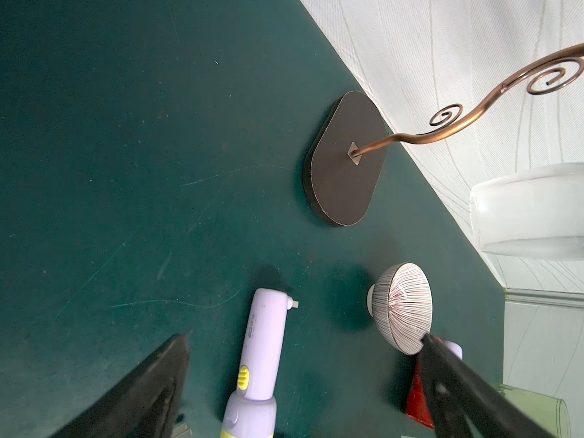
Q: Find the distance between point <318, 160> and the camera. [inches]
A: Somewhere near 12.3 inches.
Q: Find the distance between point <300, 29> and the camera. [inches]
A: Somewhere near 13.8 inches.
Q: Find the distance between point <492, 73> and the camera. [inches]
A: Somewhere near 13.0 inches.
Q: Find the distance between the purple flashlight at <262, 353> and the camera. [inches]
A: Somewhere near 9.0 inches.
